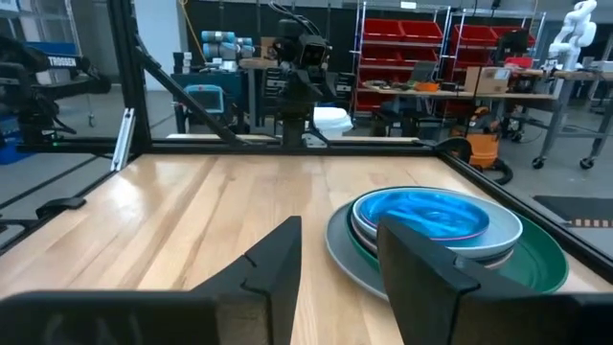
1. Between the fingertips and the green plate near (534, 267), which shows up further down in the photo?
the green plate near (534, 267)
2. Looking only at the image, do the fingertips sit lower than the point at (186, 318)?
no
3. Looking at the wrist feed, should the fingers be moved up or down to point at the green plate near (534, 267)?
down
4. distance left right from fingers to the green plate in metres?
right: 0.251
